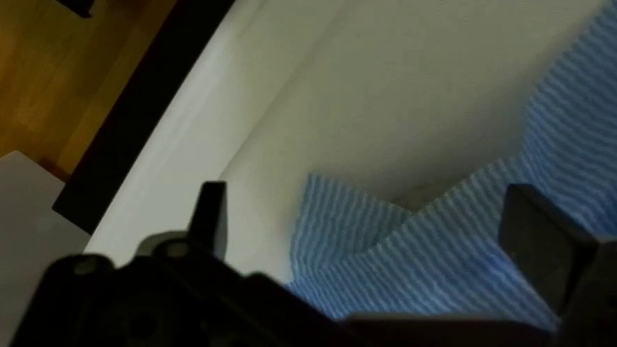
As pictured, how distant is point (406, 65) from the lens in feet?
1.09

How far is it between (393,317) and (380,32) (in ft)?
0.83

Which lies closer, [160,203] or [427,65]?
[427,65]

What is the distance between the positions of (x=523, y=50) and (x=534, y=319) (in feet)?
0.53

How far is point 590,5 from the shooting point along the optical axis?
0.31m

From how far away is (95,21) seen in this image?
1.06m

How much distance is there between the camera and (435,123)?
13.53 inches

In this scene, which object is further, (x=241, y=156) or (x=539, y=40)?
(x=241, y=156)

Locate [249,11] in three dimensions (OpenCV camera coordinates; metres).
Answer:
(-0.038, -0.105, 0.324)

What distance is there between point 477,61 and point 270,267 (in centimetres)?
20.6

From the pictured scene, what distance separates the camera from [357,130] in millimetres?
349

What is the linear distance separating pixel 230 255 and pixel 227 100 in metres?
0.12

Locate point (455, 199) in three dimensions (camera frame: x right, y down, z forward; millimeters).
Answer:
(87, 15, 317)

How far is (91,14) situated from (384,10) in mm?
925

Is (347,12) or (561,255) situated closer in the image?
(561,255)

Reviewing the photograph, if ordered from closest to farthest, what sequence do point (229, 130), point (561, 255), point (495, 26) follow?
point (561, 255)
point (495, 26)
point (229, 130)

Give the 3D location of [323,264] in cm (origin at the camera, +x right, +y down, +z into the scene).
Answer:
(1.0, 6.4, 36.6)

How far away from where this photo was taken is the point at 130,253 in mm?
402

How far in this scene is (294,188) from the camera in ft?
1.21

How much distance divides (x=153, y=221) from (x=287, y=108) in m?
0.14

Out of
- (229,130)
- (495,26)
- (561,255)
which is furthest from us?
(229,130)

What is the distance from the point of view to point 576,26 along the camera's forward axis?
0.32m

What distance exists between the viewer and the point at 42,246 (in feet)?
2.83
